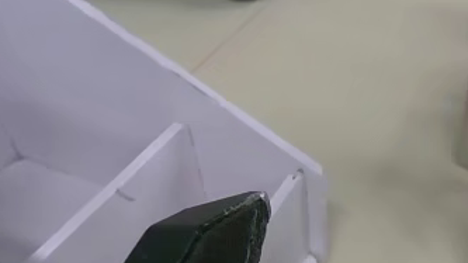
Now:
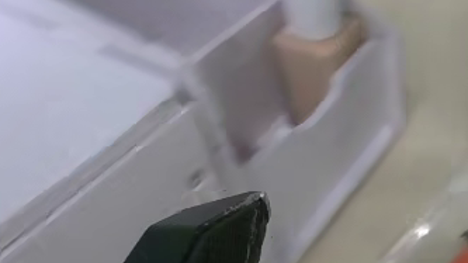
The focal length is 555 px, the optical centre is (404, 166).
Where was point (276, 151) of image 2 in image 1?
out of view
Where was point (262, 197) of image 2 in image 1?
on the gripper
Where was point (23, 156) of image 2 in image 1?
out of view
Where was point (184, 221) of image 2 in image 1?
on the gripper
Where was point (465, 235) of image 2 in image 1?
out of view
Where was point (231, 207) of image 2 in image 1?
on the gripper
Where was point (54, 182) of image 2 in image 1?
out of view
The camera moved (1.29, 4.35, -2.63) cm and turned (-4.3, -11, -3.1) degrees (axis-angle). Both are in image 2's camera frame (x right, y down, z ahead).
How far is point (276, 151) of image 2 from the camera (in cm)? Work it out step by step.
In image 1: out of view, so can't triangulate
Depth by eye: about 21.6 cm
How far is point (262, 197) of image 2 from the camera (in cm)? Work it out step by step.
In image 1: it moves with the camera, so can't triangulate
Depth by eye: about 10.0 cm
